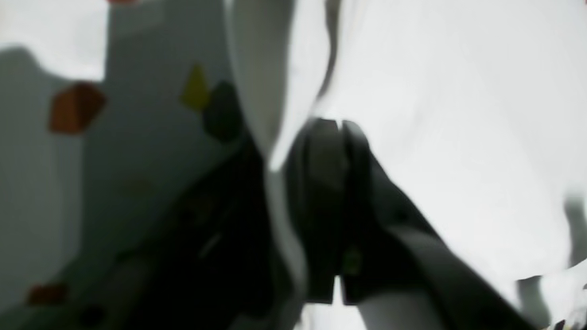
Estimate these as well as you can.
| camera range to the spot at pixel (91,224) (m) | 0.087 |
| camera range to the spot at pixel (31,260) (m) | 0.081 |
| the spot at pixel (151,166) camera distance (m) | 0.094 |
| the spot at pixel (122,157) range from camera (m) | 0.089 |
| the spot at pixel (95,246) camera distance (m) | 0.088 |
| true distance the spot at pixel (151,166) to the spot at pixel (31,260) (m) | 0.028 |
